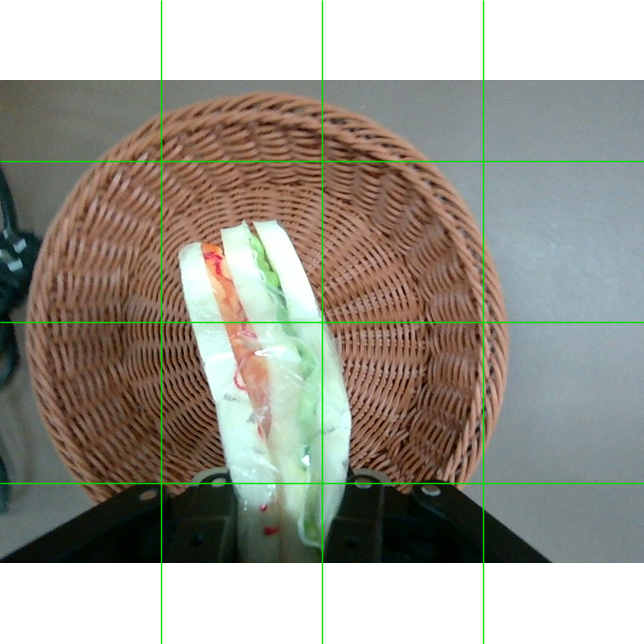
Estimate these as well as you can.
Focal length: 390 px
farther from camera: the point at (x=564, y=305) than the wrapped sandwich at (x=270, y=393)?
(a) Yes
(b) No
a
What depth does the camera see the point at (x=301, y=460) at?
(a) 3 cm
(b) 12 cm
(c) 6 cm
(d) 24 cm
b
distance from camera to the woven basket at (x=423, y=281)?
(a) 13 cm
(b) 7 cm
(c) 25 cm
c
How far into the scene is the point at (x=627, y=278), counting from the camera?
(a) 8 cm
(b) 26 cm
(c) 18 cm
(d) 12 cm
b
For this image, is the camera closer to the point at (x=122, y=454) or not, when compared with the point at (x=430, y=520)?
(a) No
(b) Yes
a
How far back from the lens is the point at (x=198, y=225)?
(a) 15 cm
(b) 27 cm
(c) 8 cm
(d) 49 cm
b
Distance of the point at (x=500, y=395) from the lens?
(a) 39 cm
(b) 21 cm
b
